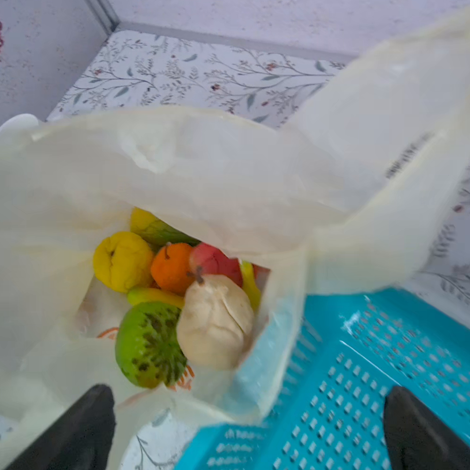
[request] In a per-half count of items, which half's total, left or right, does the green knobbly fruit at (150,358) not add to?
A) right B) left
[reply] A
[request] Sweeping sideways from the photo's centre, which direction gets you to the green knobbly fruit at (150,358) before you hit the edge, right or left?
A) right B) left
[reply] B
